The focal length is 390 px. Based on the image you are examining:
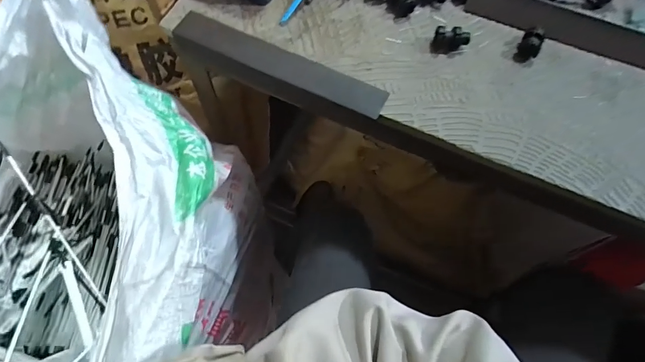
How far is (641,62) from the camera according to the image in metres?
0.445

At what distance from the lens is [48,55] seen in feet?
1.362

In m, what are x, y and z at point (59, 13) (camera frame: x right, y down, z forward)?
(-0.251, -0.160, 0.369)

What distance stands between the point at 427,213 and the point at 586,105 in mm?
585

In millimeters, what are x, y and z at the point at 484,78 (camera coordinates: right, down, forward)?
(177, -112, 424)

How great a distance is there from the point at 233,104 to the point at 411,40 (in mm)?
528

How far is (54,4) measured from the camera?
36.6cm

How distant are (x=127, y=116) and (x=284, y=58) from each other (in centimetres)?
17.4

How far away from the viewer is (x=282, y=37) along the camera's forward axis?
0.434 metres

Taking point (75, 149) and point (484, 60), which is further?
point (75, 149)

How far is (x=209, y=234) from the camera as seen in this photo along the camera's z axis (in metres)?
0.526

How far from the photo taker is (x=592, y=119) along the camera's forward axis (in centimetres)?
41.3

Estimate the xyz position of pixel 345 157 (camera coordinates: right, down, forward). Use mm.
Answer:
(67, -69, 1120)

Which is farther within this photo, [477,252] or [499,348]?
[477,252]

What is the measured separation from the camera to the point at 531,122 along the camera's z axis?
0.418m

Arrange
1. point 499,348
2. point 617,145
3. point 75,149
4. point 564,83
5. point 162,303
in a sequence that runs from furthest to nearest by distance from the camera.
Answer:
point 75,149 > point 564,83 > point 617,145 > point 162,303 > point 499,348

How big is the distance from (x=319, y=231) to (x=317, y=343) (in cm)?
33.9

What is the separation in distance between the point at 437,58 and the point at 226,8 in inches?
9.71

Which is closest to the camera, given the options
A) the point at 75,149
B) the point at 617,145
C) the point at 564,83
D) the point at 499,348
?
the point at 499,348

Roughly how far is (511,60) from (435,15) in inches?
4.12

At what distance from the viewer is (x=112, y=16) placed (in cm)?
62.0

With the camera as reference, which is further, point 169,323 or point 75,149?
point 75,149

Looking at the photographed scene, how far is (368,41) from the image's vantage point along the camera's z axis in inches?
17.13
